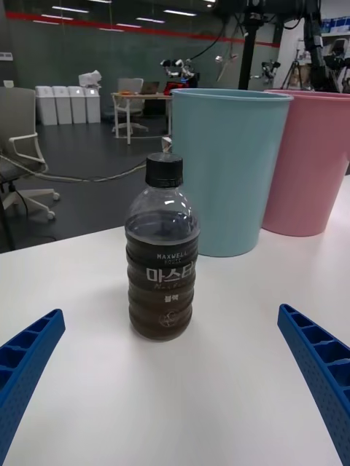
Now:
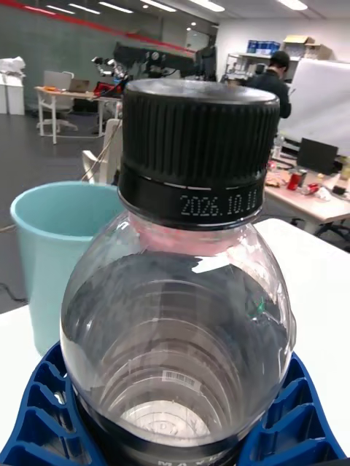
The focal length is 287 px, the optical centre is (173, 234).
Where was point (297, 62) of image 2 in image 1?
out of view
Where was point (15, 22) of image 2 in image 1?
[93, 40]
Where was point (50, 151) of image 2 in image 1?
[125, 151]
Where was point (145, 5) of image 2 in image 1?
[208, 4]
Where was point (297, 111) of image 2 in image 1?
out of view
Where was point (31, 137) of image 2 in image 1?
[108, 140]
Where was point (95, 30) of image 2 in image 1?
[162, 35]
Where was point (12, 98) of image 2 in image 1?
[90, 108]
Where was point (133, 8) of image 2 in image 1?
[196, 10]
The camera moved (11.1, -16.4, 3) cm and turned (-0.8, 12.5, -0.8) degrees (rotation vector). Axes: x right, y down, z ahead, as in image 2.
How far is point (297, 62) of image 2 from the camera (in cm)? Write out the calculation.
Match in image 1: out of view, so can't triangulate
Estimated depth ≈ 563.6 cm
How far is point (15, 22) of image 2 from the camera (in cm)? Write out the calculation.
Match in image 1: (93, 40)
Lens distortion: small
With the camera's turn undone = (93, 40) rotated by (0.8, -12.5, 0.8) degrees = (22, 14)
Shift in y = 14 - 22 = -8 px, too small to triangulate
Estimated depth ≈ 500.2 cm
